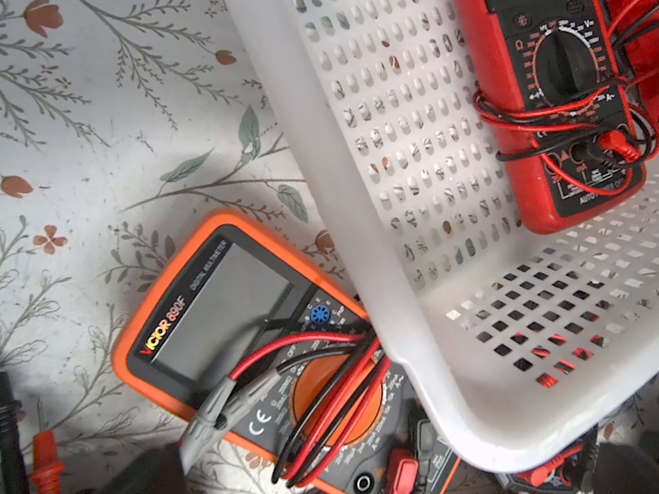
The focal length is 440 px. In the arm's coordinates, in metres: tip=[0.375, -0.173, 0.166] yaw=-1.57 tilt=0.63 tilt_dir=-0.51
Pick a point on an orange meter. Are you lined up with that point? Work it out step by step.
Orange meter: pixel (253, 339)
Spot straight below the gripper: (304, 363)
Error right in the picture ≈ -0.020 m
Error up in the picture ≈ 0.009 m
Picture right, in the arm's axes = (cos(yaw), sin(yaw)) = (cos(-1.57), sin(-1.57)) = (0.001, -1.000)
Picture up, in the arm's axes = (-sin(yaw), cos(yaw)) = (1.000, 0.001)
Move = error right * picture right + error up * picture up = -0.020 * (0.001, -1.000) + 0.009 * (1.000, 0.001) = (0.009, 0.020) m
New position = tip + move = (0.375, -0.173) + (0.009, 0.020) = (0.384, -0.153) m
Length of the move = sqrt(0.009^2 + 0.020^2) = 0.022 m
Lined up (within 0.02 m)? 0.022 >= 0.02, so no
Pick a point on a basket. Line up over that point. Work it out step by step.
Basket: pixel (243, 4)
Spot straight below the gripper: (304, 363)
Error right in the picture ≈ -0.029 m
Error up in the picture ≈ 0.114 m
Picture right, in the arm's axes = (cos(yaw), sin(yaw)) = (cos(-1.57), sin(-1.57)) = (0.001, -1.000)
Picture up, in the arm's axes = (-sin(yaw), cos(yaw)) = (1.000, 0.001)
Move = error right * picture right + error up * picture up = -0.029 * (0.001, -1.000) + 0.114 * (1.000, 0.001) = (0.114, 0.029) m
New position = tip + move = (0.375, -0.173) + (0.114, 0.029) = (0.489, -0.144) m
Length of the move = sqrt(0.114^2 + 0.029^2) = 0.118 m
Lined up to begin with (within 0.02 m)? 0.118 >= 0.02, so no
